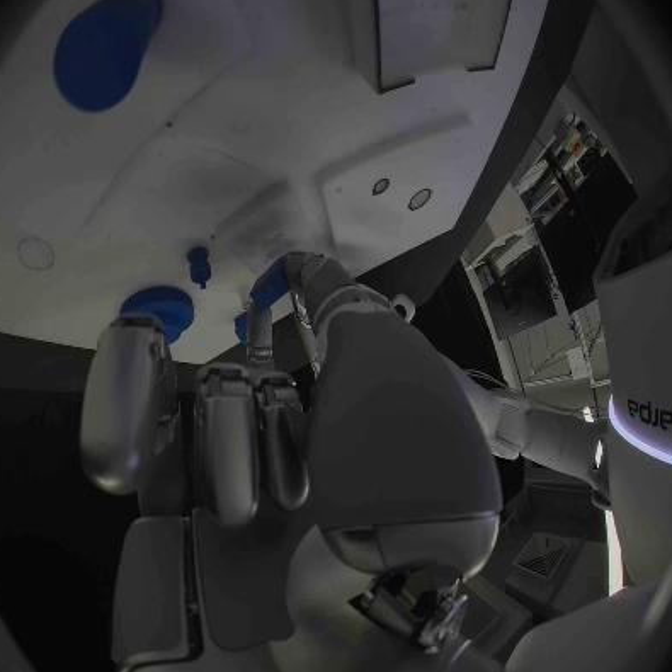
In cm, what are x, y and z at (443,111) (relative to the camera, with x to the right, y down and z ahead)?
(7.1, -11.3, 11.2)

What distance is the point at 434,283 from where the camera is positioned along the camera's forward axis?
49.3cm

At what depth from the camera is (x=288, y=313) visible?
0.29m

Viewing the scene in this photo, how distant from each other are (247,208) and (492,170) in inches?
9.79

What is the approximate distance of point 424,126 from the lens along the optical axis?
0.389ft

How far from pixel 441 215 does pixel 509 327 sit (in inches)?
69.31

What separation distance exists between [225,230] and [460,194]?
218 mm

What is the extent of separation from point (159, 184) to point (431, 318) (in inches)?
61.43

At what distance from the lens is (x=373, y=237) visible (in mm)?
206

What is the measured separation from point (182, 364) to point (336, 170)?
0.29 metres

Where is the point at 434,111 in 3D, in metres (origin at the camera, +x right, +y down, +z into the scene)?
(0.064, -0.111, 0.111)

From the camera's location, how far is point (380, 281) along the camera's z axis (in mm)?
338

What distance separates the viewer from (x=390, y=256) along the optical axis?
264 mm

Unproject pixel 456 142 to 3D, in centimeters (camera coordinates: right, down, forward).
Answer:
(8.8, -10.9, 13.0)

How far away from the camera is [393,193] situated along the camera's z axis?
0.16 metres

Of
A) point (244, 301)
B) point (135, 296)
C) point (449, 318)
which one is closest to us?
point (135, 296)

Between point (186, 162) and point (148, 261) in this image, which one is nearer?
point (186, 162)

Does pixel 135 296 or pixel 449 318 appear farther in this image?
pixel 449 318

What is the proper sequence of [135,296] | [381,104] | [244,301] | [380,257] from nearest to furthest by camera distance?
1. [381,104]
2. [135,296]
3. [244,301]
4. [380,257]

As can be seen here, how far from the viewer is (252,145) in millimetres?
91

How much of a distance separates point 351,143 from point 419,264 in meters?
0.27

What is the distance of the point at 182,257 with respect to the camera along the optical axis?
126mm

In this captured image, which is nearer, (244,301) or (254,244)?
(254,244)
